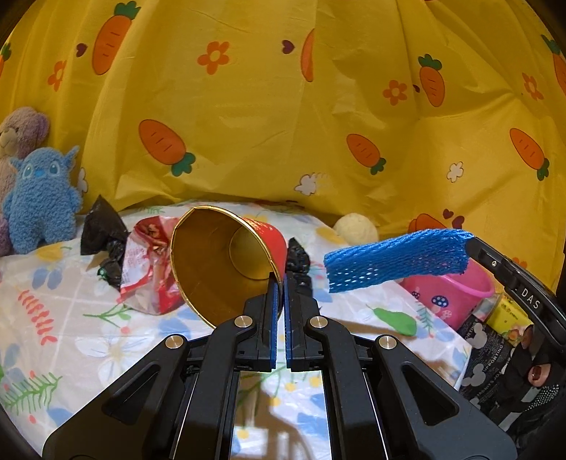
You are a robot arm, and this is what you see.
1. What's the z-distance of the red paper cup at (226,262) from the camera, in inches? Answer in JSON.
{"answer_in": 6.4}
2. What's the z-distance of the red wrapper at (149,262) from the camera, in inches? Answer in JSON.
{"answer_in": 9.7}
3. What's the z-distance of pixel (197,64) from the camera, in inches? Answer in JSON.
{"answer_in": 14.1}
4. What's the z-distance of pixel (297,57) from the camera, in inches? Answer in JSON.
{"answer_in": 13.3}
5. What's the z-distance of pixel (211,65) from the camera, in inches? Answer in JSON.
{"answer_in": 14.3}
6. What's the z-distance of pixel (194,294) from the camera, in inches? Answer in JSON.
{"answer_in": 5.2}
